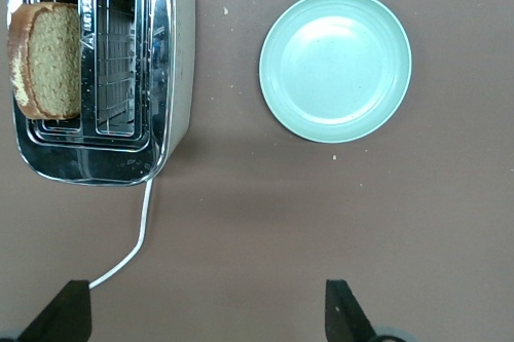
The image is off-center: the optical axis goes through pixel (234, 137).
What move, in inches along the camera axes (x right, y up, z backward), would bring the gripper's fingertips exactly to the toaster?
[-2.1, 6.0, -7.8]
